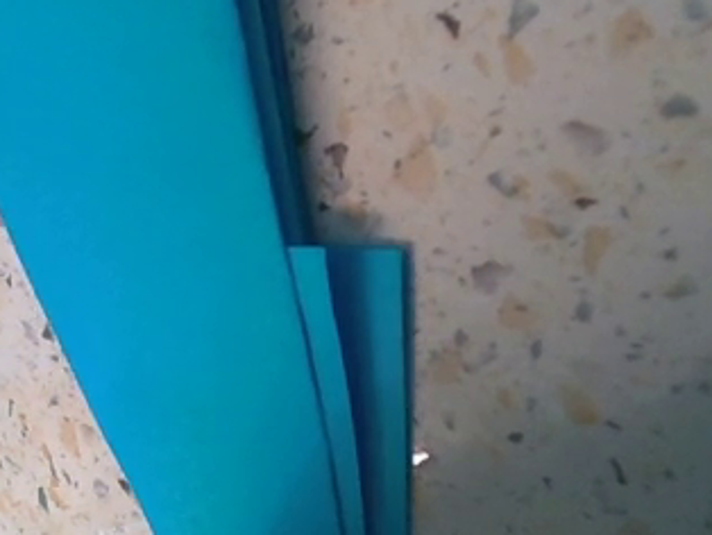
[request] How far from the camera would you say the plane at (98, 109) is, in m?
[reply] 0.086
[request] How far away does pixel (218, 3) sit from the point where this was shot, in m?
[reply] 0.075
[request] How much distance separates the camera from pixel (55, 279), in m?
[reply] 0.095
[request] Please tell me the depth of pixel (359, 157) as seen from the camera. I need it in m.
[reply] 0.076
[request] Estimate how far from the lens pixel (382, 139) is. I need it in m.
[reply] 0.074
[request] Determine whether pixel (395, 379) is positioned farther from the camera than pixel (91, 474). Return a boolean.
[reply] false
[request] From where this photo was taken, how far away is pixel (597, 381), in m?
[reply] 0.067
